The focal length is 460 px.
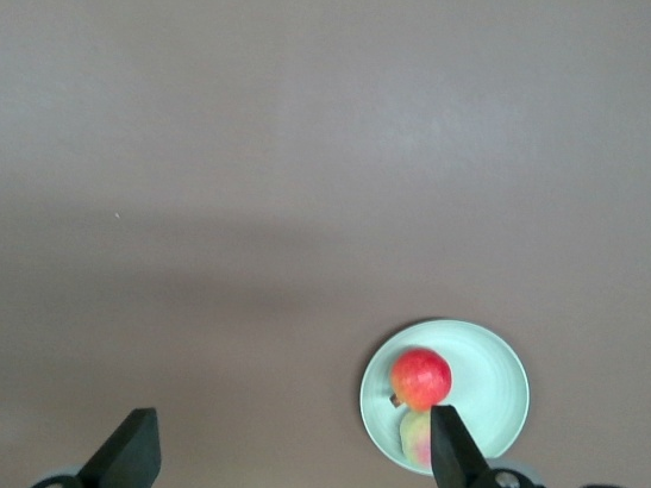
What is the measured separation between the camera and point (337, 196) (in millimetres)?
604

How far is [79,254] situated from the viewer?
63.5 cm

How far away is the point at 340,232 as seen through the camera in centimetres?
61.1

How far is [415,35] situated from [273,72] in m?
0.182

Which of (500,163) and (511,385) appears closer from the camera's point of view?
(500,163)

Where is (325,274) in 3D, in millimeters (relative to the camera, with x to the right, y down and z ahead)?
(0, 41, 622)

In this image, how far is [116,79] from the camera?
593 millimetres

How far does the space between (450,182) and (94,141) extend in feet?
1.543

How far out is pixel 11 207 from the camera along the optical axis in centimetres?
62.7

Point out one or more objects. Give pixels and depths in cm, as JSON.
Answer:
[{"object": "peach", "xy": [415, 436], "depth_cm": 60.0}]

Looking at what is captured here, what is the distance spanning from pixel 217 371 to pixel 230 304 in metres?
0.104

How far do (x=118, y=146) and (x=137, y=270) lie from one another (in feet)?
0.552

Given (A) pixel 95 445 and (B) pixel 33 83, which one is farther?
(A) pixel 95 445

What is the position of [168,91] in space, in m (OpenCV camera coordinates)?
(-0.202, -0.197, 0.592)

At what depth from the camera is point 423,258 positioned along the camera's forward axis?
611 millimetres

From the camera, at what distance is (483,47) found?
1.844 feet

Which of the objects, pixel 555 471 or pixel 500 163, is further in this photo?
pixel 555 471

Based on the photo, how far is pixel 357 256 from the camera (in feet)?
2.020
